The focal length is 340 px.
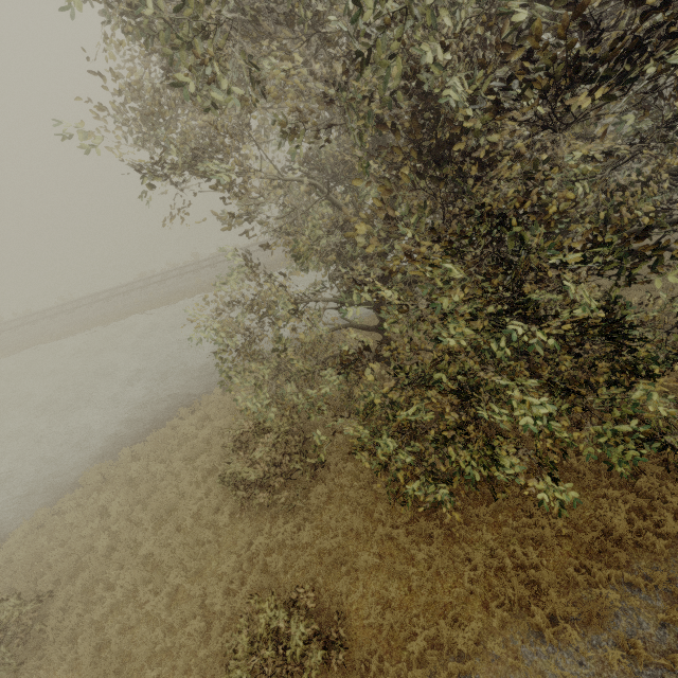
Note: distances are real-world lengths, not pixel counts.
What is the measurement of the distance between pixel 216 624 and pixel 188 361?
13.2 meters

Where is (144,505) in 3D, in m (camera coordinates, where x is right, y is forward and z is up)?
(-7.11, 12.41, -6.11)

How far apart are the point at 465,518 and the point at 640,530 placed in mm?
4181

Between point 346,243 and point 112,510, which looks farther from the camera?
point 112,510

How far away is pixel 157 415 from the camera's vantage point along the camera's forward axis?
1616cm

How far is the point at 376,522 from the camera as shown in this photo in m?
10.3

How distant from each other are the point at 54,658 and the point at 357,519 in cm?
888

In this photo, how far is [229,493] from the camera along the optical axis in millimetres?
12078

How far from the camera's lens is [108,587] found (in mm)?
10438

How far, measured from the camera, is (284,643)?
23.1 ft

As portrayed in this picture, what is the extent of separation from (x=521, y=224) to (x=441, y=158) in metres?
1.48

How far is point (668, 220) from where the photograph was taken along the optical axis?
23.6 ft

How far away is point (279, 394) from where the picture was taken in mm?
12672

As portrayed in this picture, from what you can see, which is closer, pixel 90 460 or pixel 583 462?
pixel 583 462

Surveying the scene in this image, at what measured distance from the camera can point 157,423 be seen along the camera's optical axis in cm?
1573

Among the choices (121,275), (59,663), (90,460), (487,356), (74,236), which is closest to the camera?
(487,356)

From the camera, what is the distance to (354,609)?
28.6ft

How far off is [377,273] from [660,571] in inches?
386

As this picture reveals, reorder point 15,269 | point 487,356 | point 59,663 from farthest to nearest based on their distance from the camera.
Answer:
point 15,269
point 59,663
point 487,356

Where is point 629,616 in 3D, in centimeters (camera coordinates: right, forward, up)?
(640, 746, -610)

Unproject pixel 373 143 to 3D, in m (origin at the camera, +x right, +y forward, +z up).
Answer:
(0.81, 7.97, 4.59)

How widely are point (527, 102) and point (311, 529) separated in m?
11.2

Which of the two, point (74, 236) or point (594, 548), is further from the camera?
point (74, 236)
